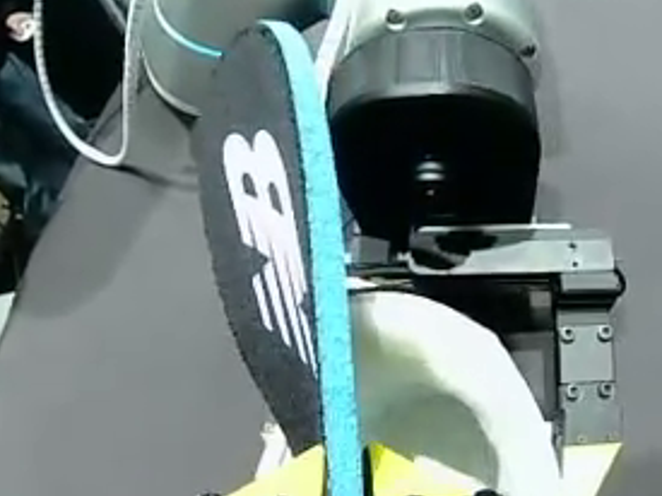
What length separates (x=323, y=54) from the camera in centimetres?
24.5

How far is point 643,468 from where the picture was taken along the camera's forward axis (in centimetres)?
15.8

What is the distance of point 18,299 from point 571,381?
0.413 meters

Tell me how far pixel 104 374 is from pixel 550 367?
252mm

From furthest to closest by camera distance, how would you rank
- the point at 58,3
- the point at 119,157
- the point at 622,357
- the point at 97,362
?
the point at 58,3 → the point at 119,157 → the point at 97,362 → the point at 622,357

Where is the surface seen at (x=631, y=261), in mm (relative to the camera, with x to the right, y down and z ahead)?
(144, 5, 214)

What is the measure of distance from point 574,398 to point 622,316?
0.237 ft

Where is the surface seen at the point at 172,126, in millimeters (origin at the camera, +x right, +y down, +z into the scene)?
(-146, -112, 446)

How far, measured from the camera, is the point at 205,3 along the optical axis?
25.0 cm

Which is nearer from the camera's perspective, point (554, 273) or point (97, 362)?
point (554, 273)

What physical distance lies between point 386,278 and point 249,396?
103mm

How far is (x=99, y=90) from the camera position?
2.011 meters

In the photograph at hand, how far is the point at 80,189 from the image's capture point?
1.458 feet

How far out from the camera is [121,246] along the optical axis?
0.361 m

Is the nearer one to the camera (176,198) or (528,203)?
(528,203)

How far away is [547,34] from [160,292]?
33.7 centimetres

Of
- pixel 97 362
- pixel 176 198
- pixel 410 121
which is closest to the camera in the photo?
pixel 410 121

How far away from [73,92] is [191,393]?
2135 millimetres

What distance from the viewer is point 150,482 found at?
232 mm

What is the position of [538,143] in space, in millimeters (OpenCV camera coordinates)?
(60, -31, 139)

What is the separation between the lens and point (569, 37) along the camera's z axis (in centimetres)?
33.3

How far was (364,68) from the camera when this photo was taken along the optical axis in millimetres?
140

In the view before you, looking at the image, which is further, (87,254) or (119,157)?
(119,157)
